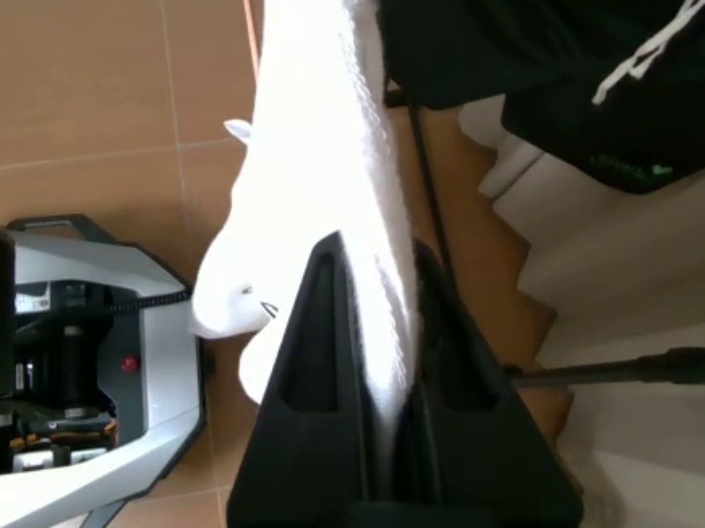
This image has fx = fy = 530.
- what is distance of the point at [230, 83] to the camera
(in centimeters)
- 124.6 cm.
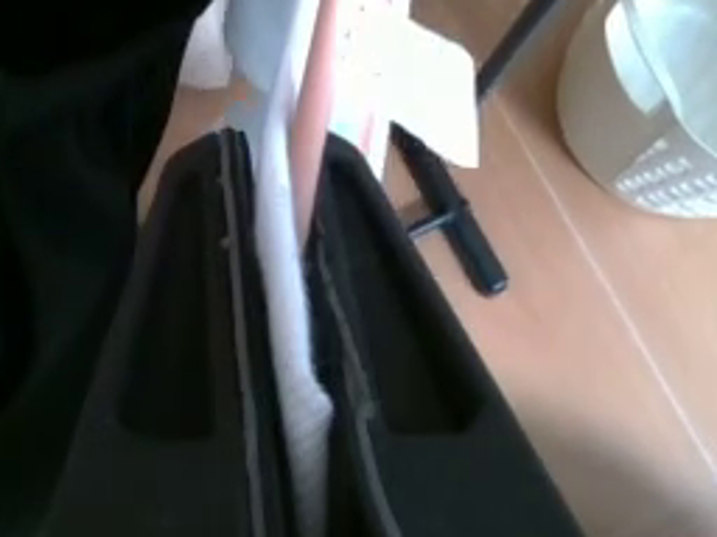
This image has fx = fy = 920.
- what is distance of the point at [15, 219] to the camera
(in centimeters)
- 24.7 cm.
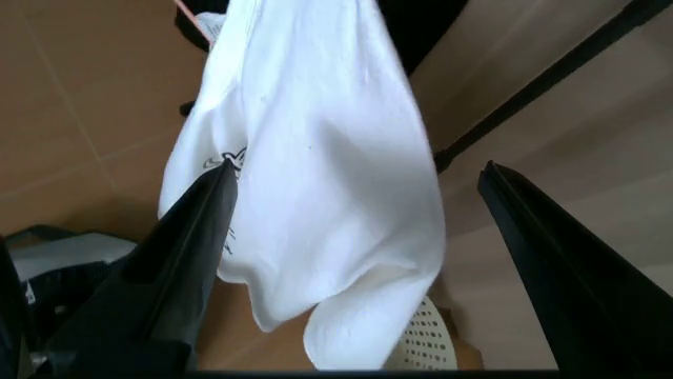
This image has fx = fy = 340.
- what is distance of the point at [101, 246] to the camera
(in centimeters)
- 88.9 cm.
